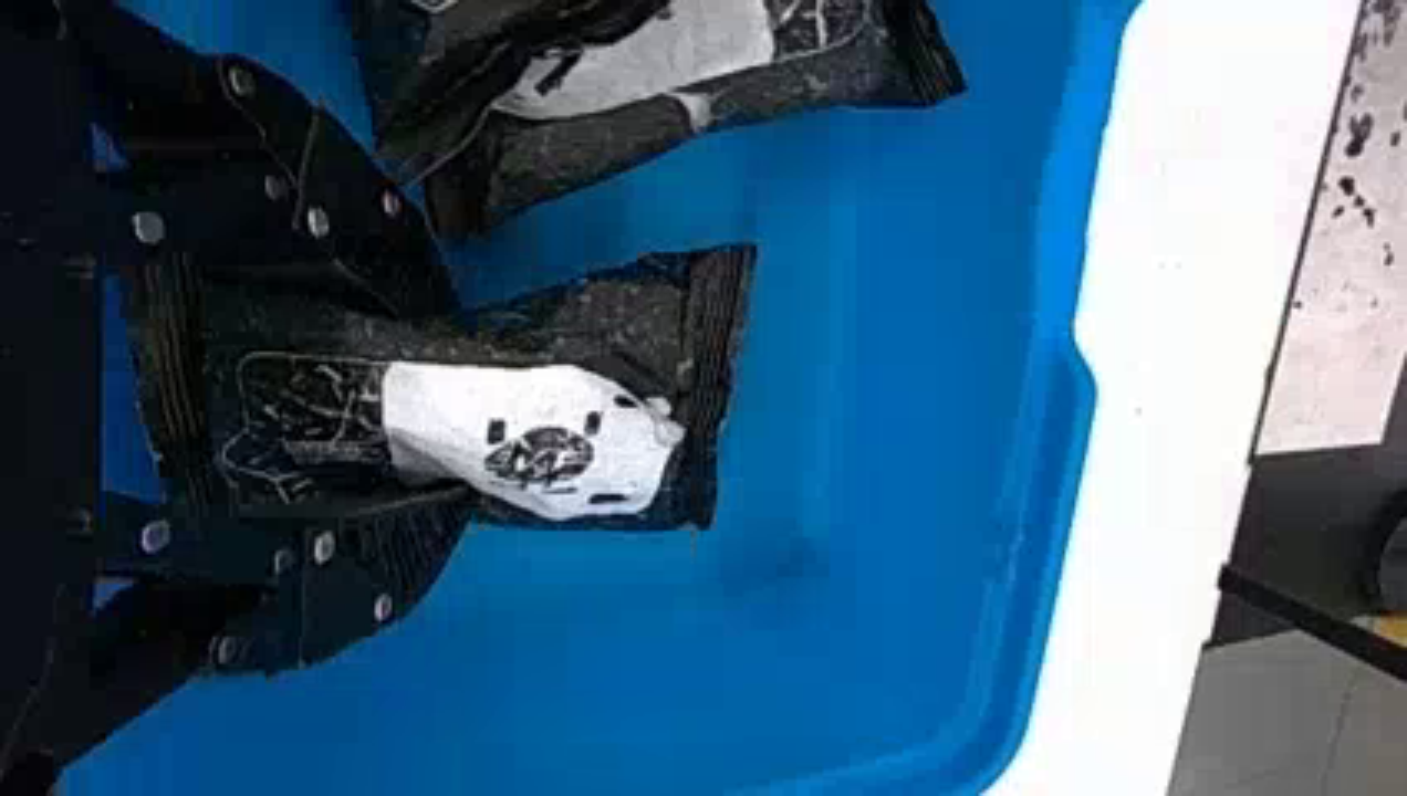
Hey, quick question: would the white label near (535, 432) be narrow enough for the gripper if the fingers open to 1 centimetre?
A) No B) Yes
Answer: A)
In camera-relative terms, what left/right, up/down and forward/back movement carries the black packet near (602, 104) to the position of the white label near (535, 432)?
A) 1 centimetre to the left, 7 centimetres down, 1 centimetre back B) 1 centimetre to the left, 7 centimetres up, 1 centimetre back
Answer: A)
